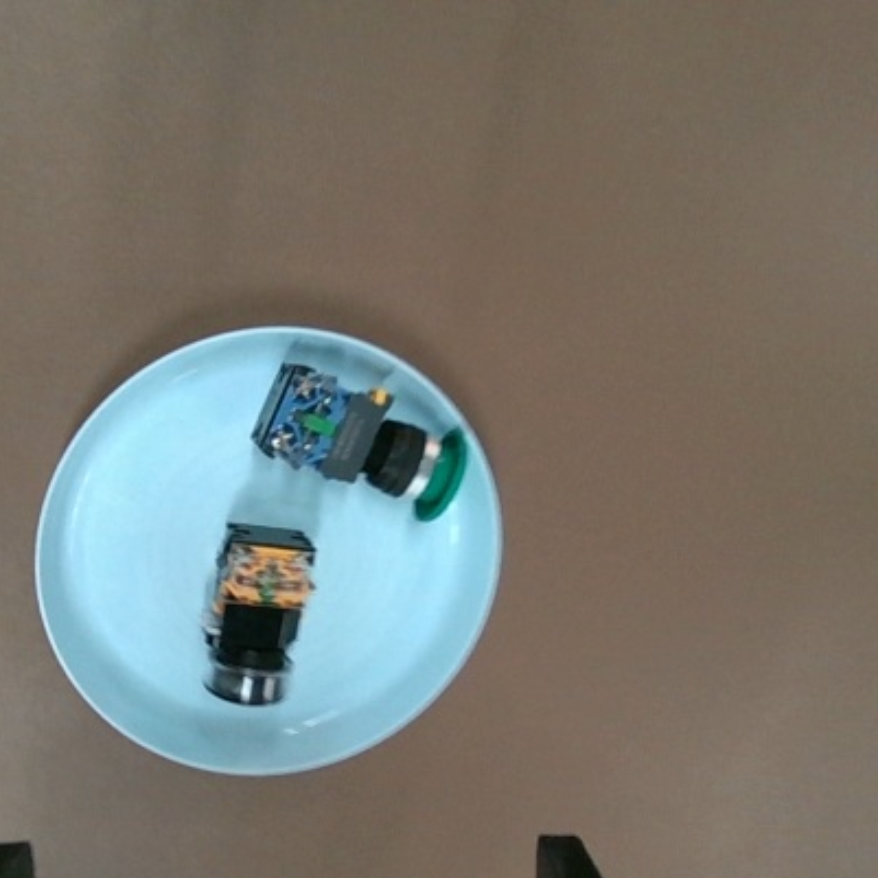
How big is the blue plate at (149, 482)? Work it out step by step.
Actual size ≈ 18.4 cm
Edge pixels: (38, 551), (500, 551)
Size in the image = 500 - 38 = 462 px
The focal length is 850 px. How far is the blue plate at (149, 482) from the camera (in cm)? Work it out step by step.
Distance from the camera = focal length * actual size / size in the image = 850 * 18.4 / 462 = 33.9 cm
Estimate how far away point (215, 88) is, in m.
0.30
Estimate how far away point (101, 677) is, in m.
0.34
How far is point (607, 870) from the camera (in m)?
0.45
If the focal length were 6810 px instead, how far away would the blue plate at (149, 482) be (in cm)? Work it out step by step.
Distance from the camera = focal length * actual size / size in the image = 6810 * 18.4 / 462 = 271.2 cm
